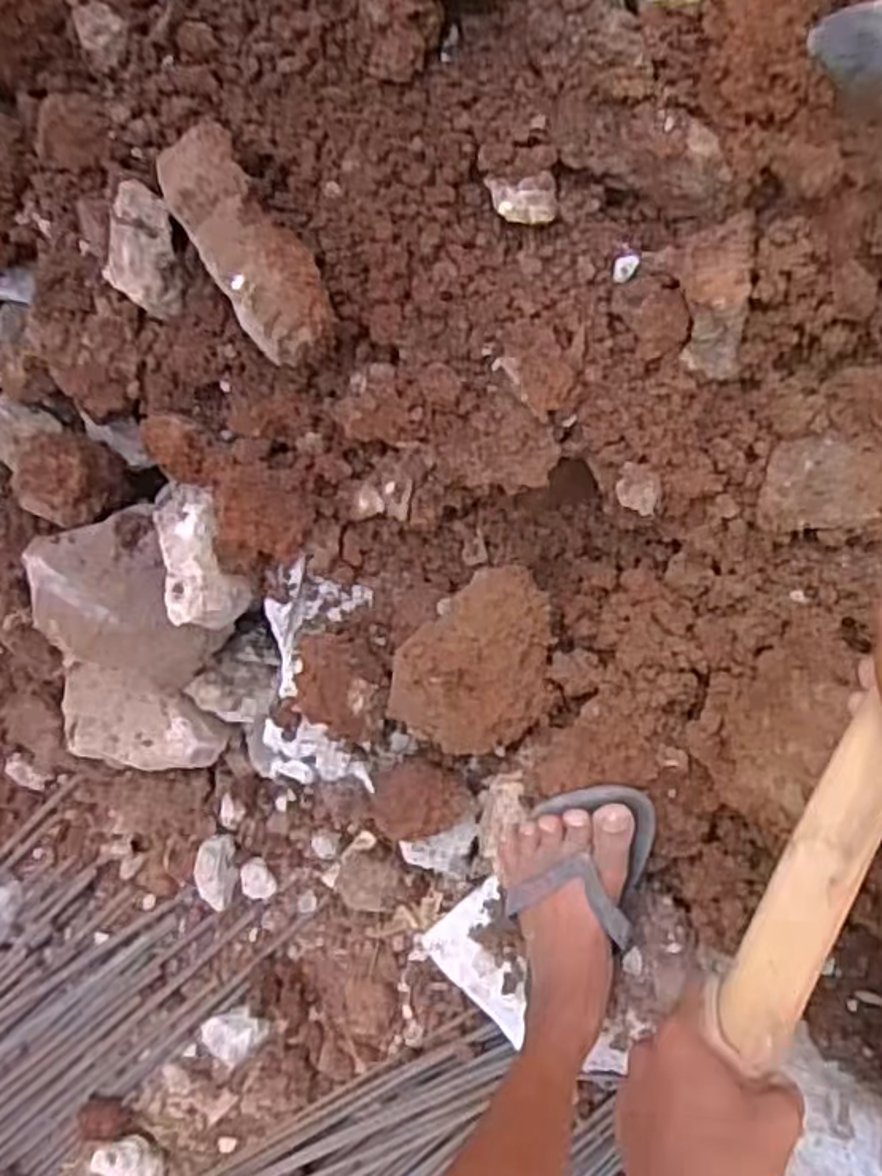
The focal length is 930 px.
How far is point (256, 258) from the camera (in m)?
0.685
